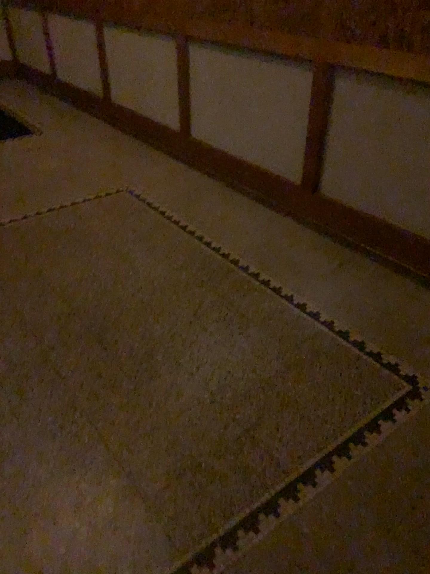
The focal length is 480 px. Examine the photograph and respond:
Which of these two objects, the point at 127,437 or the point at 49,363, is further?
the point at 49,363

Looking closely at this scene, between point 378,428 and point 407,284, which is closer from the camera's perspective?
point 378,428

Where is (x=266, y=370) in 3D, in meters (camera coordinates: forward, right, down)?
(1.85, 0.20, 0.35)

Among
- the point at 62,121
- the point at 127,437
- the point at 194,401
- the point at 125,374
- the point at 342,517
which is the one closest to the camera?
the point at 342,517

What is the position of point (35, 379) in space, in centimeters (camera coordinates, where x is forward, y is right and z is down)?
(183, -68, 38)

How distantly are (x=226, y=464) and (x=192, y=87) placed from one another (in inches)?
106

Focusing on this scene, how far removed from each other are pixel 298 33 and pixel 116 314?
1683 millimetres

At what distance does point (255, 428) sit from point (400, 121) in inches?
59.4

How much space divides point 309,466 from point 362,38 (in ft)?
6.01

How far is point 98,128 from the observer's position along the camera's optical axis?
4.44m

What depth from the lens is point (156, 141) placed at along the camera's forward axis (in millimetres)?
3938

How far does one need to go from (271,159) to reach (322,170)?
43cm

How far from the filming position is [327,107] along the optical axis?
2.47 meters

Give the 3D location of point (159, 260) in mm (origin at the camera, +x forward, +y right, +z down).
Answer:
(2506, -289, -109)

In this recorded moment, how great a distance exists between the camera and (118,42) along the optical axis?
403 centimetres

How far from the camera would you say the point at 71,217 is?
2920mm

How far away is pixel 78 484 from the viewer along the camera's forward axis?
4.80 feet

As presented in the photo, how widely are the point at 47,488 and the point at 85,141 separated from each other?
10.7ft

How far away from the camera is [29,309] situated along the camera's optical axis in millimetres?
2172

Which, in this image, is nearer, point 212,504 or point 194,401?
point 212,504

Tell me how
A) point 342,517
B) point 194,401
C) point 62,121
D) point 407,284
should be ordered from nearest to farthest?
point 342,517
point 194,401
point 407,284
point 62,121

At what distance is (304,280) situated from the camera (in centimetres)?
235

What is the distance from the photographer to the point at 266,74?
274 cm
